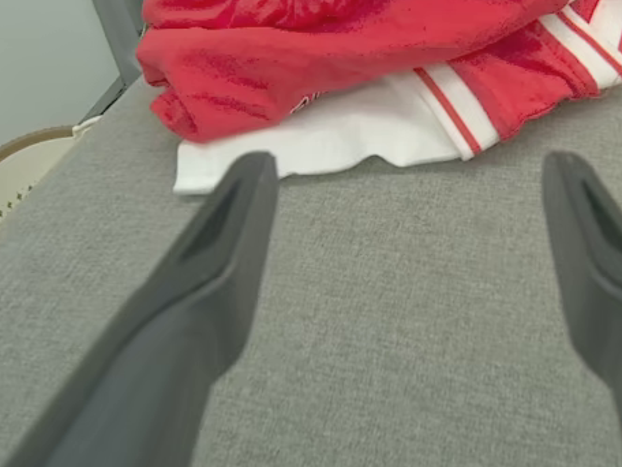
The 3D distance between point [221, 27] and point [64, 0] comes to 0.56 m.
The 3D distance between point [220, 101] and point [443, 336] comes to 0.13 m.
The 3D distance between point [212, 163] and point [292, 318] comes to 0.08 m.
The distance between the lens and point [443, 336] is 0.22 m.
Along the camera's viewing axis, point [424, 89] is 0.27 m out.
The z-distance from the camera to point [212, 163] is 0.28 m.
